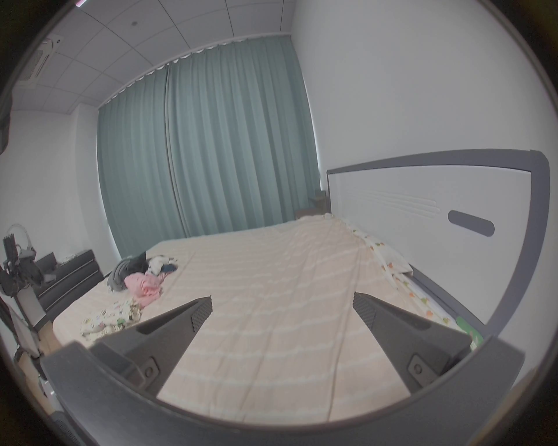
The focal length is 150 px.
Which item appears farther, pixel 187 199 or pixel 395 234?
pixel 187 199

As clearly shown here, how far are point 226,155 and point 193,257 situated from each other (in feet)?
3.805

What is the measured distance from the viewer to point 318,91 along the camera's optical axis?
1133mm

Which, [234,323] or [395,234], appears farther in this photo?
[395,234]

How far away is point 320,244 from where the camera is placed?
2.284 ft

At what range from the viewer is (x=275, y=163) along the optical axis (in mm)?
1640

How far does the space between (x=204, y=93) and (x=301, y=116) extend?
3.952 ft

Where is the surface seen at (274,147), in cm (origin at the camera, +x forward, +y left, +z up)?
(158.9, 4.5, 85.4)

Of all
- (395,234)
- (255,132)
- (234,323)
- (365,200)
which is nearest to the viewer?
(234,323)

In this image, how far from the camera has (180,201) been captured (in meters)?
1.651

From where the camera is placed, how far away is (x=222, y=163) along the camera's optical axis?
1592 millimetres

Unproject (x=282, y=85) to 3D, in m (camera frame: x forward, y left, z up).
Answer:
(1.386, -0.045, 1.632)

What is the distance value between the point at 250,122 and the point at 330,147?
3.128 feet

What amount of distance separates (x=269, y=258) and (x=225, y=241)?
0.588m

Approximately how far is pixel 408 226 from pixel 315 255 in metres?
0.408

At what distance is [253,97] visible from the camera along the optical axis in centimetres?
140.1

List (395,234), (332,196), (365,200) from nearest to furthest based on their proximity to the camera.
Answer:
(395,234)
(365,200)
(332,196)

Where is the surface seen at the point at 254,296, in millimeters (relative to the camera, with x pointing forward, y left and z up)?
(548, 96, -283)

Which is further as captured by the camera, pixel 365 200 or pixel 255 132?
pixel 255 132

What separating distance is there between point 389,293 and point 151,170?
8.121ft

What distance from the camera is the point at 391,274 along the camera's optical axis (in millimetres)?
428

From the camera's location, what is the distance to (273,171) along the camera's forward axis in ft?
5.386

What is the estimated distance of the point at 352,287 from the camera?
431 mm
